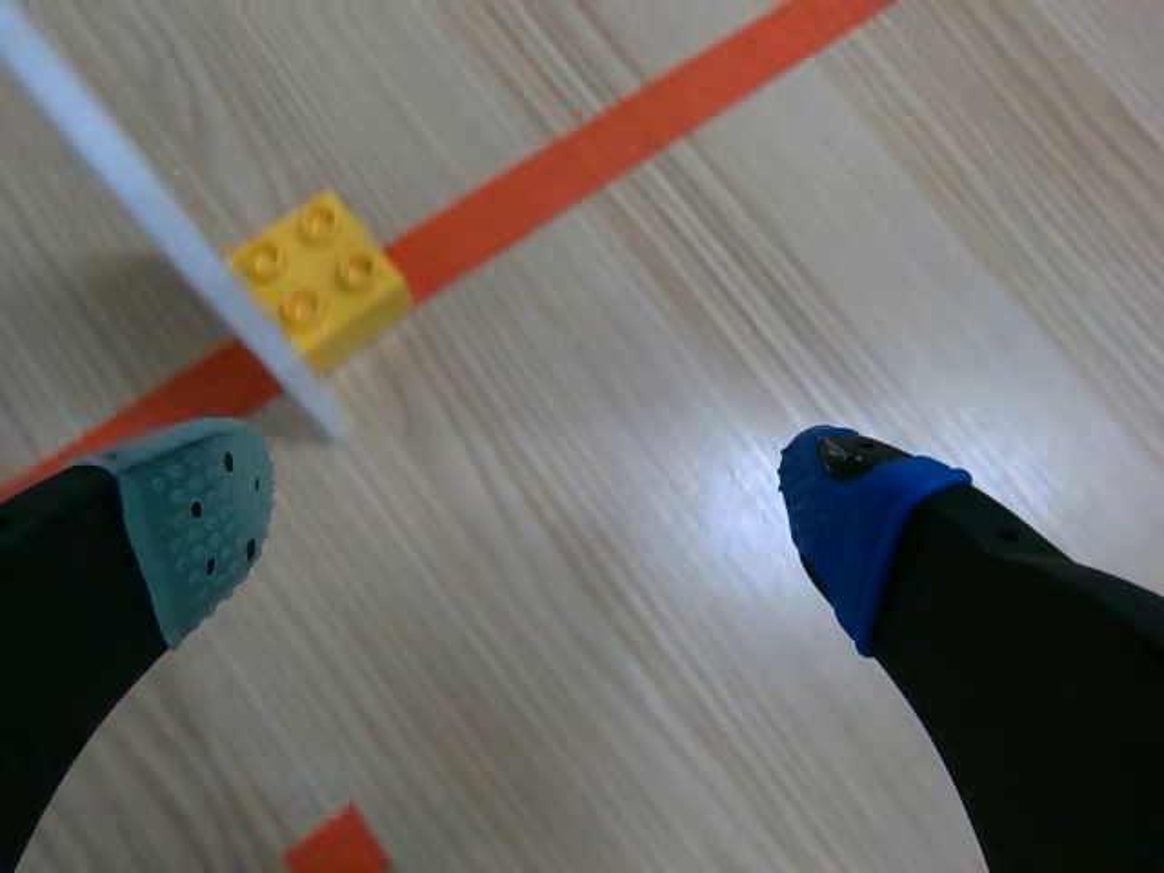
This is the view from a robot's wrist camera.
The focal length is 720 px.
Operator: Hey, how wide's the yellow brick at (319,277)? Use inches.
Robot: About 1.2 in across.
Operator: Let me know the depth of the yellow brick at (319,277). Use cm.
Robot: About 17.6 cm.
